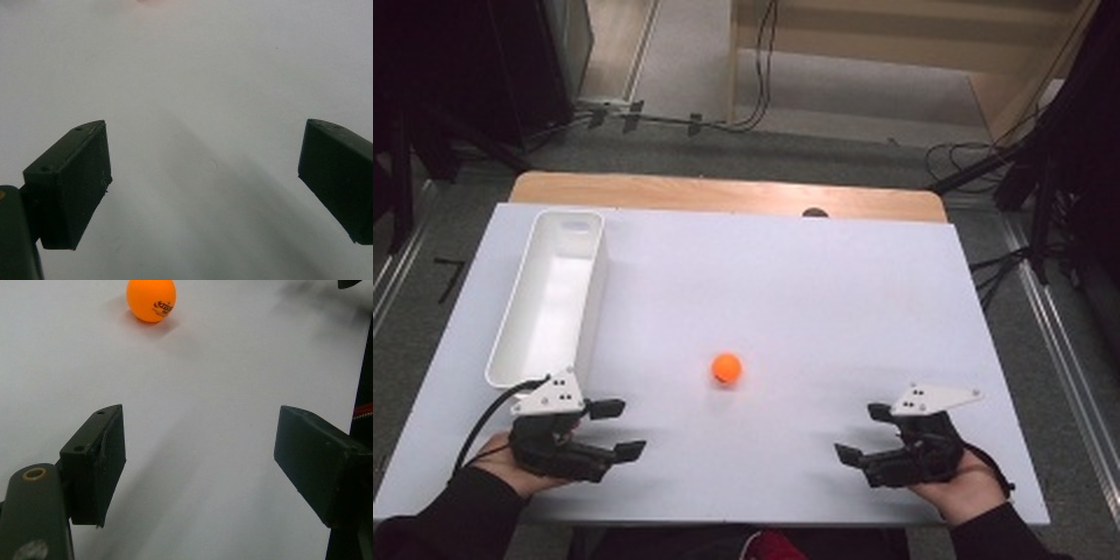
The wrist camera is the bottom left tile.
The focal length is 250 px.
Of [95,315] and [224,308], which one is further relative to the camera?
[224,308]

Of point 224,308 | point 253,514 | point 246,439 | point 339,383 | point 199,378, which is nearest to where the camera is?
point 253,514

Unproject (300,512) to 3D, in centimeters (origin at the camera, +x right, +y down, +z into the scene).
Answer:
(6.8, 5.6, 15.5)

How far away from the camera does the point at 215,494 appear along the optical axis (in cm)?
14.6

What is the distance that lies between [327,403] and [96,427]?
7.95 inches

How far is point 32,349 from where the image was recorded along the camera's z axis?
0.552 feet

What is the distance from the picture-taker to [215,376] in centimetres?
20.1

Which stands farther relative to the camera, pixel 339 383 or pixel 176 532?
pixel 339 383

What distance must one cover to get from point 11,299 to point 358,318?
0.382 metres

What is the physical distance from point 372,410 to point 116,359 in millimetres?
218

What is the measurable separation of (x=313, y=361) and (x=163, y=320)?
148 mm

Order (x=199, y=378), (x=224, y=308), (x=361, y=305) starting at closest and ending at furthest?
(x=199, y=378) → (x=224, y=308) → (x=361, y=305)

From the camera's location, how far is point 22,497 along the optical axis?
0.057 meters

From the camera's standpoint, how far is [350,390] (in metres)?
0.237

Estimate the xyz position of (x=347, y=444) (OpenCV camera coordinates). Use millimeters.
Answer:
(46, 7, 74)

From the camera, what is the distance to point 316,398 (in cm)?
21.8

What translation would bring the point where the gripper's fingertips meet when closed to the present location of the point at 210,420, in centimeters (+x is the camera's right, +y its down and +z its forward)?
(1.1, -0.2, 6.3)

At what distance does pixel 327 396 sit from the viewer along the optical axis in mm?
223

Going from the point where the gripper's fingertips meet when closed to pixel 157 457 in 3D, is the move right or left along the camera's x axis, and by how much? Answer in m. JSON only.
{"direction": "left", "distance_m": 0.022}

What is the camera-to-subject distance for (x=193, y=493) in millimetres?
143

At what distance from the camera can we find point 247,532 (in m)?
0.139

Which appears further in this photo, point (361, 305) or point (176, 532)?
point (361, 305)

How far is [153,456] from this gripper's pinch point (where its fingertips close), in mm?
48

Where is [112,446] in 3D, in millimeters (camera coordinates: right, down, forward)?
(-25, 9, 86)

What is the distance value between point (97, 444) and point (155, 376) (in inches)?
4.69

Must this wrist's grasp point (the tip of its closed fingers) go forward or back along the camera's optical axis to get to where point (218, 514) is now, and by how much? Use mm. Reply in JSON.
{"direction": "forward", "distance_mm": 28}

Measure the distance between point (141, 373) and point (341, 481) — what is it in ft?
0.468
